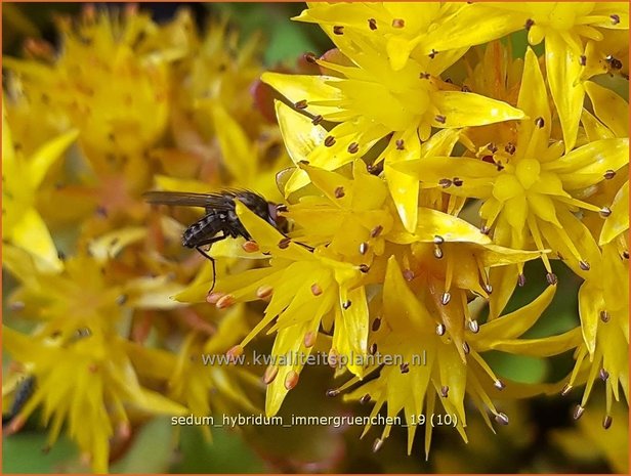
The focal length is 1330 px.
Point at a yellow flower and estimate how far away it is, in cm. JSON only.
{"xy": [529, 184], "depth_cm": 6.9}
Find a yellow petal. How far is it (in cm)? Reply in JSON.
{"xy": [534, 107], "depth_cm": 6.9}
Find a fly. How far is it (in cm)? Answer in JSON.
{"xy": [218, 216], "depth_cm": 7.4}
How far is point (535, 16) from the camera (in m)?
0.068
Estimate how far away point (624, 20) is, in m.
0.067
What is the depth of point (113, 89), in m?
0.091
